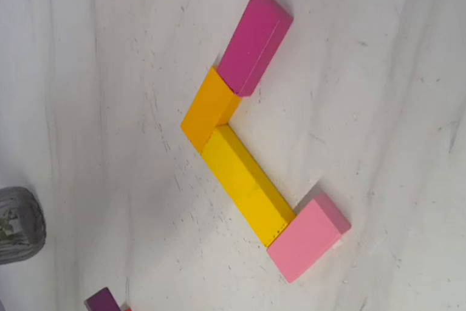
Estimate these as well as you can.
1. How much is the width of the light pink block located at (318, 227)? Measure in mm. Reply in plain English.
To fit around the light pink block located at (318, 227), the fingers should spread 29 mm.
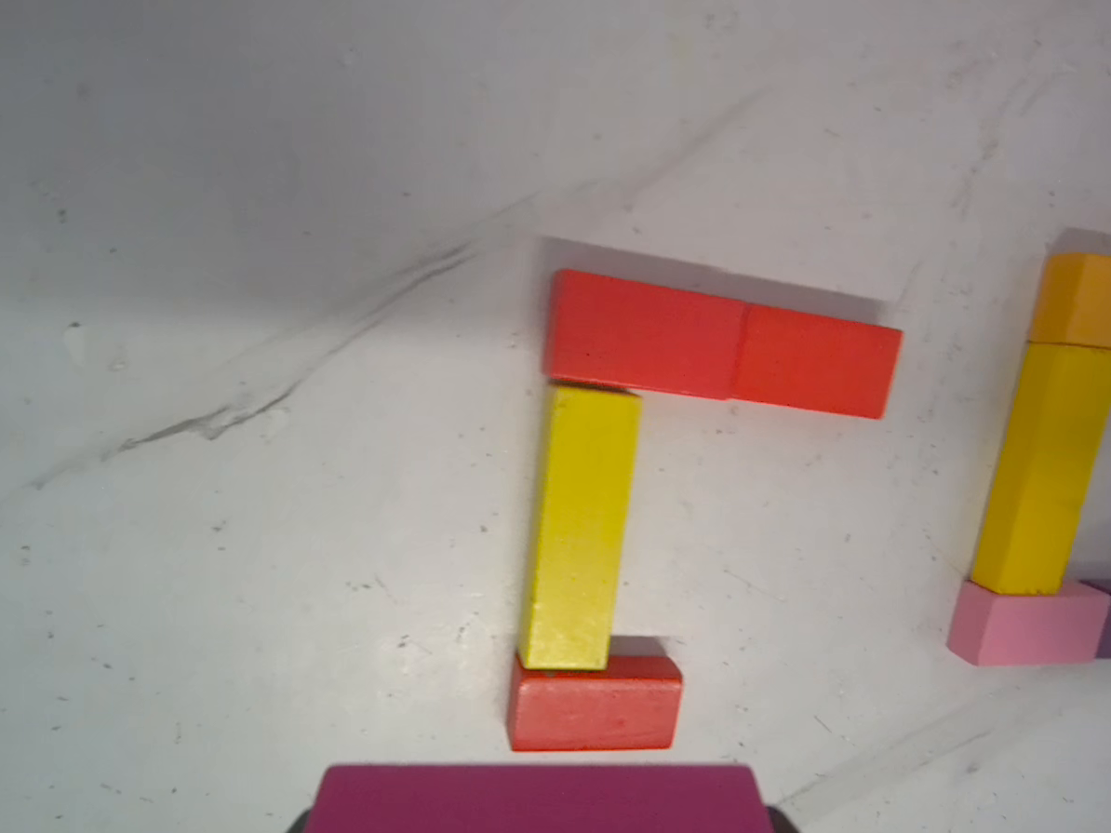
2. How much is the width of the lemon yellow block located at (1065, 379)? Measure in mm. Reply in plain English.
To fit around the lemon yellow block located at (1065, 379), the fingers should spread 33 mm.
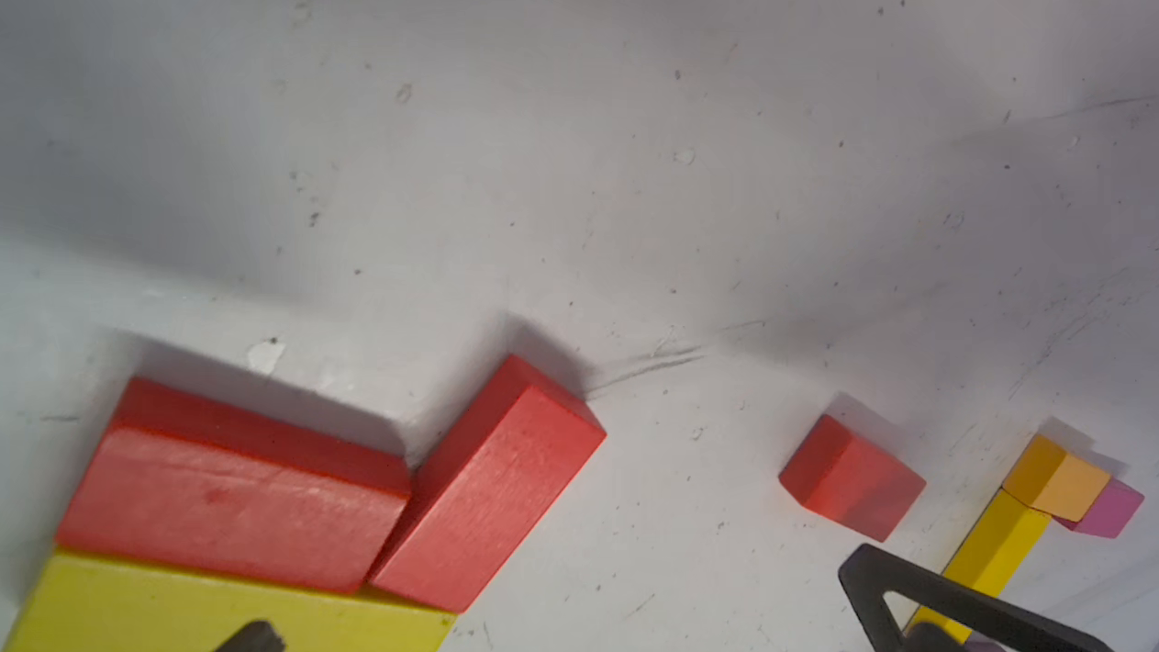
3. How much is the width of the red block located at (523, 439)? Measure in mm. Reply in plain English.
To fit around the red block located at (523, 439), the fingers should spread 32 mm.
